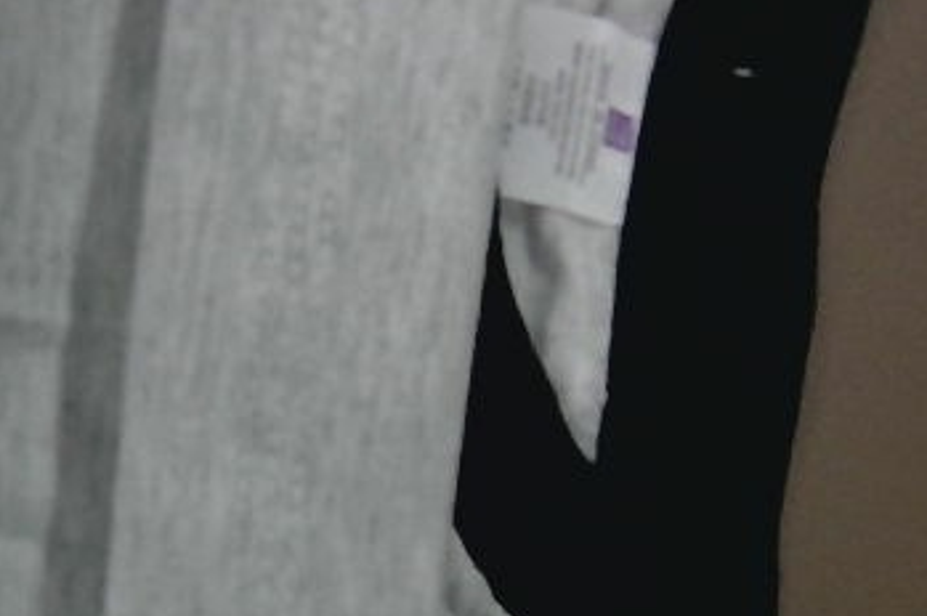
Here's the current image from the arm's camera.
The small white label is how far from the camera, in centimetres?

About 15.7 cm.

